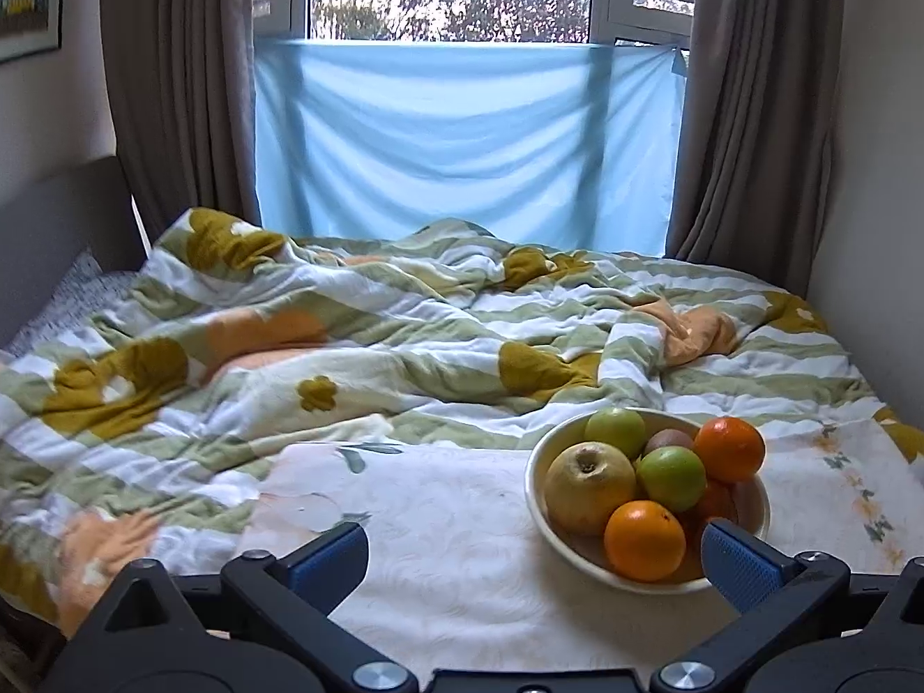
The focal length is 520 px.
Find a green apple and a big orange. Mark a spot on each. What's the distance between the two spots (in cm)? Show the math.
Green apple: at (671, 473), depth ≈ 36.2 cm
Big orange: at (644, 539), depth ≈ 32.6 cm
Gap across the image ≈ 4.7 cm
Depth gap = 36.2 - 32.6 = 3.6 cm
Total distance = √(gap across the image² + depth gap²) = √(4.7² + 3.6²) = 5.9 cm
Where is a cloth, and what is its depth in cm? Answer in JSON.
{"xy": [768, 23], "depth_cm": 99.1}
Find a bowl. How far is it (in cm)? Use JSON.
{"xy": [577, 555], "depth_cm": 34.1}
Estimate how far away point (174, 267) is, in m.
0.903
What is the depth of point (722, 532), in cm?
12.7
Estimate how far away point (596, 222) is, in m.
1.563
